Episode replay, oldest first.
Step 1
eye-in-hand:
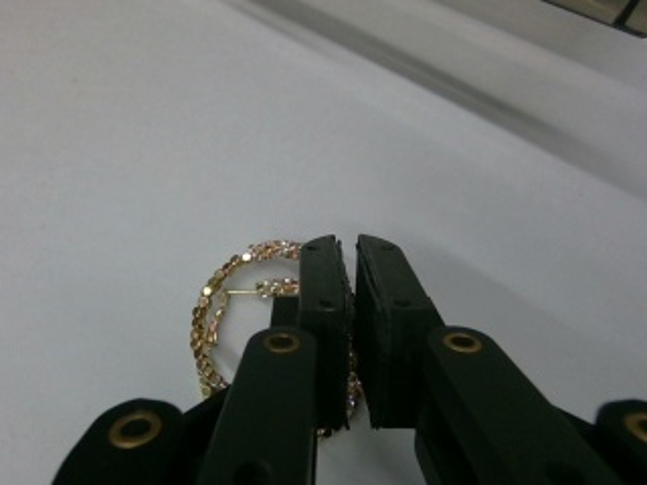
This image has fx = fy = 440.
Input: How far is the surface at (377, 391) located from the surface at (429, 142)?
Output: 8.9 cm
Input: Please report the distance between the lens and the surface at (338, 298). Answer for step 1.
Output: 8.1 cm
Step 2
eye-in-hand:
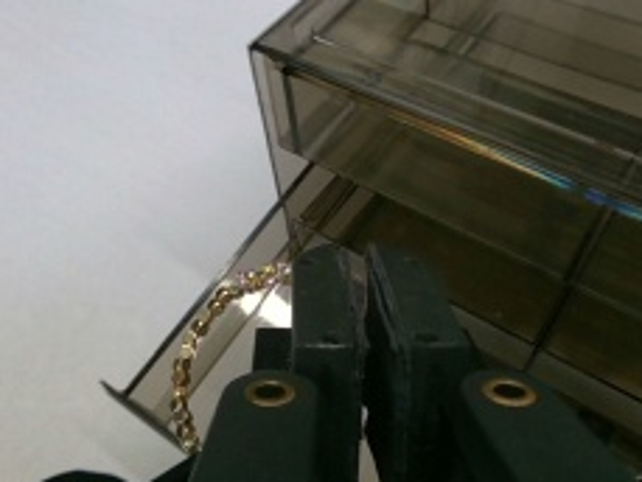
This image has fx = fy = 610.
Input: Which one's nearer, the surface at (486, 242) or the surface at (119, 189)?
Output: the surface at (486, 242)
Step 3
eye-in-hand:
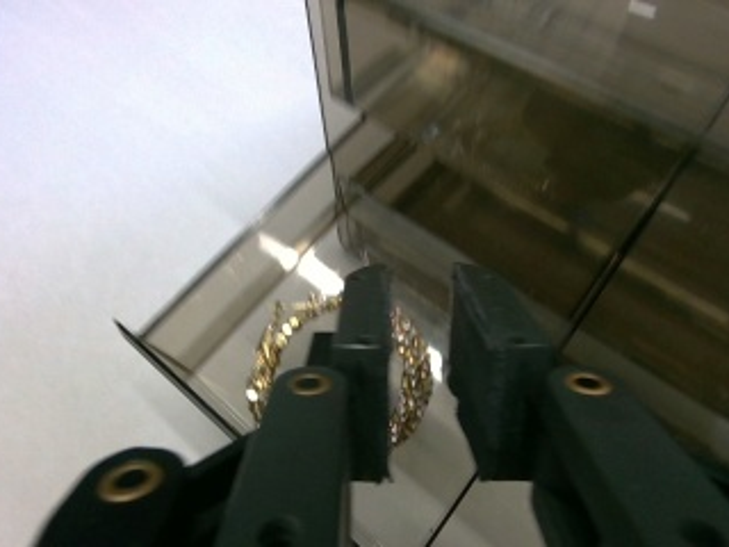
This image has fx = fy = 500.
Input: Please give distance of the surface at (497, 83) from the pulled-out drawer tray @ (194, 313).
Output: 8.3 cm
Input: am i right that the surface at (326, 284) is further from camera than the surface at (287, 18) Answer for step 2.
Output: no
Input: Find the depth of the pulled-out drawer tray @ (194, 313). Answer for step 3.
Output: 11.8 cm
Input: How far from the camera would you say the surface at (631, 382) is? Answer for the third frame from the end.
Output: 11.0 cm
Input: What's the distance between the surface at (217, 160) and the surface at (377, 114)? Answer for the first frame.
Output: 5.5 cm
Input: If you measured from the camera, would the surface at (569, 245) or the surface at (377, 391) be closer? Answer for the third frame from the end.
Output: the surface at (377, 391)
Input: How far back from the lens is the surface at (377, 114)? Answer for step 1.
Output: 14.7 cm
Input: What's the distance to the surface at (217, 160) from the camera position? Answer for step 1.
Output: 14.4 cm
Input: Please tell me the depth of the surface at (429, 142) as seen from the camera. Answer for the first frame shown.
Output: 14.1 cm
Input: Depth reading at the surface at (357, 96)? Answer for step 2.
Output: 13.1 cm
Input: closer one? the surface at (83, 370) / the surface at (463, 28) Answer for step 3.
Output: the surface at (463, 28)
